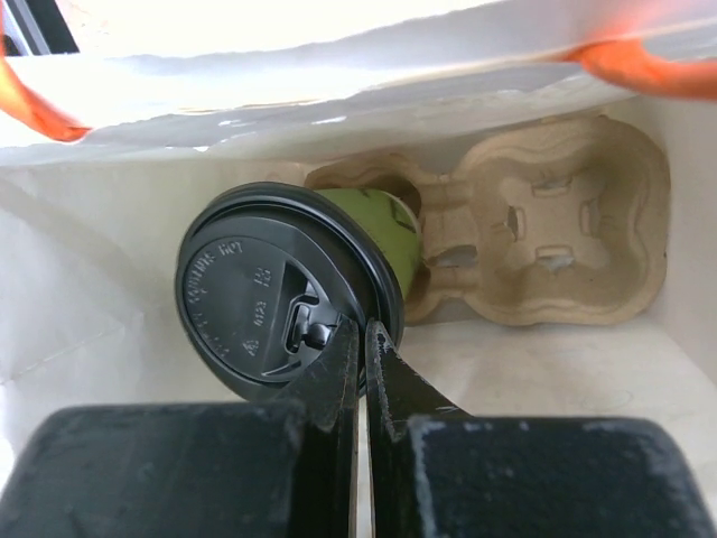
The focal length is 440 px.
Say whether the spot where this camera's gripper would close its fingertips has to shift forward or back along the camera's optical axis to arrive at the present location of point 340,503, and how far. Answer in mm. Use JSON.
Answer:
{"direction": "back", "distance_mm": 88}

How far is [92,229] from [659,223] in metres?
0.241

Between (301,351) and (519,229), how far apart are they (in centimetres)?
15.4

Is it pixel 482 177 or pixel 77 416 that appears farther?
pixel 482 177

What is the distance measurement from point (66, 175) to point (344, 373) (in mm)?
119

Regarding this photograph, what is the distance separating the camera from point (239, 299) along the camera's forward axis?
0.509ft

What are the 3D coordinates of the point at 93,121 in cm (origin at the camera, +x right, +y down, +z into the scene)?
(-4.9, -2.8, 7.9)

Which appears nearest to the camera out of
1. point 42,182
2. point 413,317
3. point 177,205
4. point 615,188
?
point 42,182

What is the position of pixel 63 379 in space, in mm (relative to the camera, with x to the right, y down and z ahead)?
(-97, 33, 138)

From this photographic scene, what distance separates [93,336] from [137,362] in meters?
0.021

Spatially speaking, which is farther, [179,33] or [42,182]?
[179,33]

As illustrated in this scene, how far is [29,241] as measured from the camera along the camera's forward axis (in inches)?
5.26

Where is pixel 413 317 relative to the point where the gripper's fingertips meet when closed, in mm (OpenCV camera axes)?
(30, 8, 123)

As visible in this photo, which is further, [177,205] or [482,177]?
[482,177]

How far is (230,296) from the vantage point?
15.6 cm

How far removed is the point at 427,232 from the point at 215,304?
0.144 m

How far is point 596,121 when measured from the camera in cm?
21.4

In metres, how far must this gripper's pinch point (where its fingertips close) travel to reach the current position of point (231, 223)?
0.056

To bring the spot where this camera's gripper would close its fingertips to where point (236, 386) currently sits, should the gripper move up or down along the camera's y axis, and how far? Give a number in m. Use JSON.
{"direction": "down", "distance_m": 0.023}

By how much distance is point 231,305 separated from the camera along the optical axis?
15.7 cm

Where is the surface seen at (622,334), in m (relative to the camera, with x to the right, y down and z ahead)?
(0.126, 0.029, 0.217)

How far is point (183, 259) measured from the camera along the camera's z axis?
15.5 cm

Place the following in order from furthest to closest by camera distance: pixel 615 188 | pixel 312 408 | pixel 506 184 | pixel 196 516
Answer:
pixel 506 184, pixel 615 188, pixel 312 408, pixel 196 516

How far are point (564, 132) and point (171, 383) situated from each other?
0.219 meters

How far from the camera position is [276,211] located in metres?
0.146

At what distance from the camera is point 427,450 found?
3.2 centimetres

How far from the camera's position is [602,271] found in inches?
8.99
